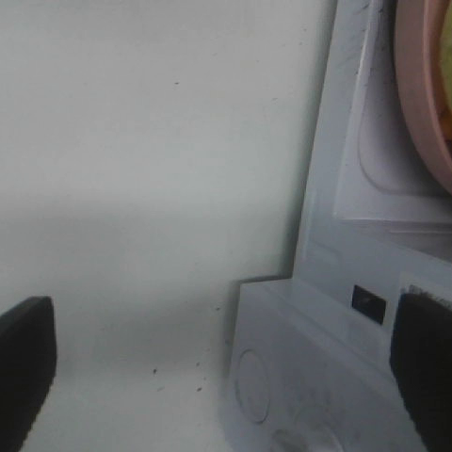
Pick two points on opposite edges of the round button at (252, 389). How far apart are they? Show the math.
True span ≈ 3.7 cm
Endpoints: (252, 350), (252, 421)
Span in the image = 421 - 350 = 71 px
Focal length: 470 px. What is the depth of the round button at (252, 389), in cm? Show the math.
Depth = focal length · true span / span in the image = 470 · 3.7 / 71 = 24.5 cm
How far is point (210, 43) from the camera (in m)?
0.256
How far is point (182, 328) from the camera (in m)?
0.281
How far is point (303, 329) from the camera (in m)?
0.215
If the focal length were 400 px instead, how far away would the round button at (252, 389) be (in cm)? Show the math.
Depth = focal length · true span / span in the image = 400 · 3.7 / 71 = 20.8 cm
